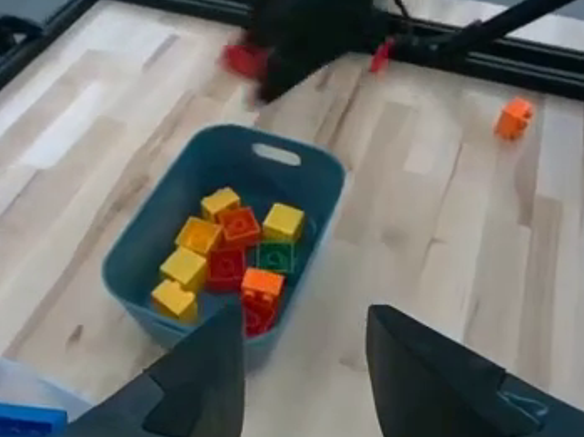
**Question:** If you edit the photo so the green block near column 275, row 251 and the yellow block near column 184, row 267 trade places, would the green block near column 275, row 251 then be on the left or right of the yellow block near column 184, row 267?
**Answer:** left

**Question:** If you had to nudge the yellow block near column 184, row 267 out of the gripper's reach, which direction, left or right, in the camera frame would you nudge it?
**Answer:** left

